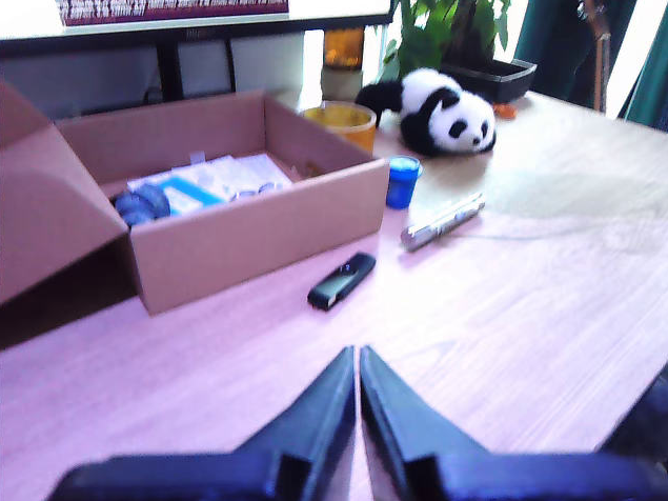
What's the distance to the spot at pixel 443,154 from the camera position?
about 57.4 cm
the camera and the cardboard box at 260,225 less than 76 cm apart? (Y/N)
Y
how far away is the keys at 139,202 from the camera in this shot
about 36.9 cm
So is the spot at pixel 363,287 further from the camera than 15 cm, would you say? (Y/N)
Y
